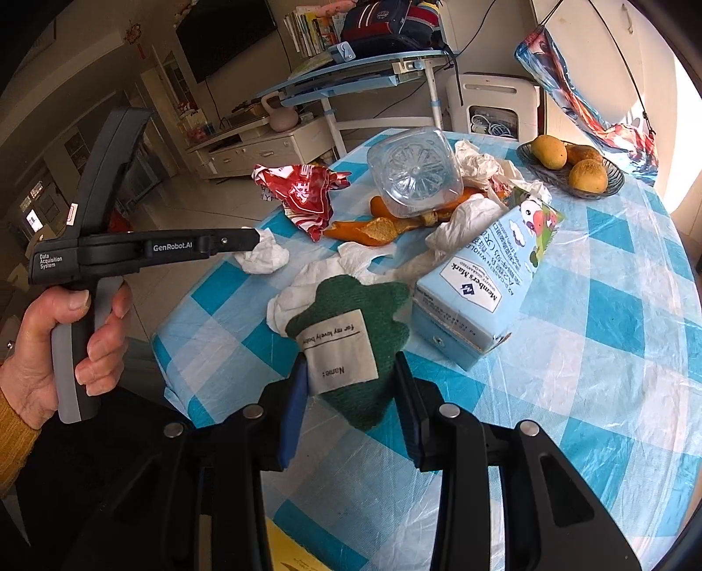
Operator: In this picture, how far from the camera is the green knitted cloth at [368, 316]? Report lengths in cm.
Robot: 12.5 centimeters.
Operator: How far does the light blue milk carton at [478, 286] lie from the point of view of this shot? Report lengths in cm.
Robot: 11.2 centimeters.
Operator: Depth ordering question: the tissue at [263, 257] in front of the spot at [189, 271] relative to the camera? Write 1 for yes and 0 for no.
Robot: 1
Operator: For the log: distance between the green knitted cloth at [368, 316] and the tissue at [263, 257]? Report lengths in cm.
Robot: 12.5 centimeters.
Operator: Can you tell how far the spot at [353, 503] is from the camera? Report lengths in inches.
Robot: 4.1 inches.
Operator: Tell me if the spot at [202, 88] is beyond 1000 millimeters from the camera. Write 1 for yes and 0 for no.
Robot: 1
